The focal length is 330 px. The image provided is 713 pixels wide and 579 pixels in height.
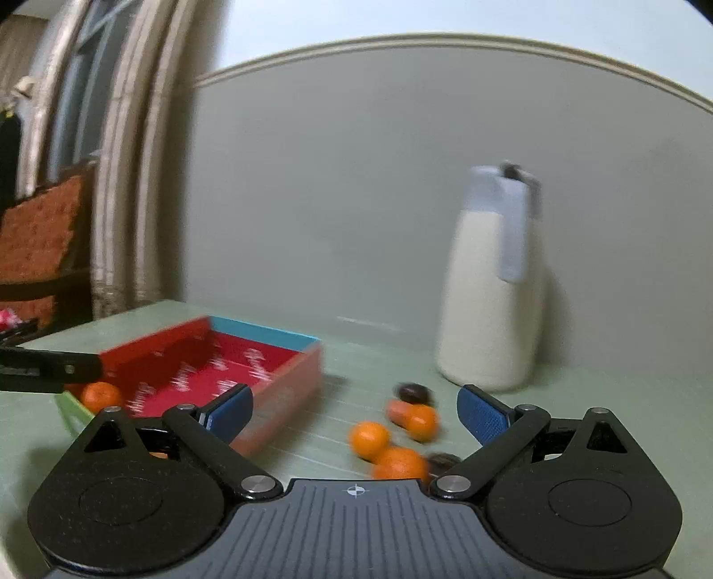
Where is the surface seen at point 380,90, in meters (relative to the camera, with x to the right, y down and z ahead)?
(0.045, -0.378, 0.494)

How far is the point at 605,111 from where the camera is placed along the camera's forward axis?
1.192ft

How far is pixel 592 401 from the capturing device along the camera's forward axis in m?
0.338

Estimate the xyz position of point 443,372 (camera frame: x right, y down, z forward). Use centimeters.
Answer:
(11.3, 8.3, 41.0)

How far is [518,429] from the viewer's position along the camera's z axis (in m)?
0.076

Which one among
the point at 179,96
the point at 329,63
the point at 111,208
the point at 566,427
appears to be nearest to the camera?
the point at 566,427

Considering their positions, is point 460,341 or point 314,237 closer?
point 460,341

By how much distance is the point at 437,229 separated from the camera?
1.674 ft

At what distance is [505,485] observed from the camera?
0.053 metres

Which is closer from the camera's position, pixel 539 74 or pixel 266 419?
pixel 266 419

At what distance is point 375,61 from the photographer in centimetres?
48.4

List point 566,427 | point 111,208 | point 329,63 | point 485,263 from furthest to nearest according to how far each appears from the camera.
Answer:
point 111,208 → point 329,63 → point 485,263 → point 566,427

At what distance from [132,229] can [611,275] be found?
956 mm

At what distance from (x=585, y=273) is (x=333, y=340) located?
42.3 cm

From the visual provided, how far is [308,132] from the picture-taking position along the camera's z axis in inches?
21.82

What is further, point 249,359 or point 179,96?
point 179,96

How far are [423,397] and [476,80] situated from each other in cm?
49.9

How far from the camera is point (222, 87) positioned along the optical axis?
1.976 ft

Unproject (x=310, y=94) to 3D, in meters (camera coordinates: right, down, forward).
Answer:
(-0.084, -0.403, 0.538)

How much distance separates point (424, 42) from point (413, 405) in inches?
23.05

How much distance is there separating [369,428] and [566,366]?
383 millimetres

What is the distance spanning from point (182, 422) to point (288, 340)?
293 millimetres

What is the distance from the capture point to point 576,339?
17.94 inches
